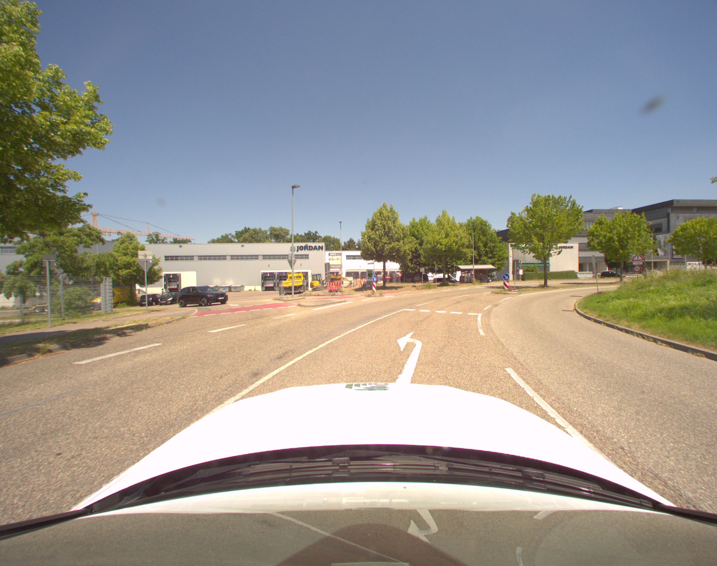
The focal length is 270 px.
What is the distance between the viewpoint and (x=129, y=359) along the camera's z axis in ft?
17.2

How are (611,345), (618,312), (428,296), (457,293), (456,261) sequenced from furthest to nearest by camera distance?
(456,261) → (457,293) → (428,296) → (618,312) → (611,345)

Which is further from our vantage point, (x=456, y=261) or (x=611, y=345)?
(x=456, y=261)

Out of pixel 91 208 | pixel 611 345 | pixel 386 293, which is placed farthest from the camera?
pixel 386 293

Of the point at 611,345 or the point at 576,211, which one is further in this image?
the point at 576,211

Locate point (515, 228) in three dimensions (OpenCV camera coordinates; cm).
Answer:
(1545, -531, 2733)

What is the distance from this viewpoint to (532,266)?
46921 millimetres

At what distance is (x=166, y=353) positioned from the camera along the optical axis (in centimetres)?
558

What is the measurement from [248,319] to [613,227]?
143ft

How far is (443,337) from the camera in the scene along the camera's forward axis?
730 centimetres

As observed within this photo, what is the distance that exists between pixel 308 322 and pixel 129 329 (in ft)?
17.5

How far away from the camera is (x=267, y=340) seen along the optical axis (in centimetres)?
688

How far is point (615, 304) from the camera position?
1145 centimetres

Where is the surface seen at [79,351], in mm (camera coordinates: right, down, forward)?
(-6184, 1513, 5850)

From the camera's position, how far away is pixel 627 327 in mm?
7830

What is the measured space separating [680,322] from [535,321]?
133 inches

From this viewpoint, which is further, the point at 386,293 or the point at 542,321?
the point at 386,293

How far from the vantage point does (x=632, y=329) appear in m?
7.59

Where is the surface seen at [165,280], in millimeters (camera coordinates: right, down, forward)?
(-45631, -302, 61648)

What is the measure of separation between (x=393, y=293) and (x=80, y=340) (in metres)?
22.4

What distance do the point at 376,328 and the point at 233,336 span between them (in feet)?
13.5

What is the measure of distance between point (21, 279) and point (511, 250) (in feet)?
197

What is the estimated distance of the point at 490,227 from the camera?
44.2 metres
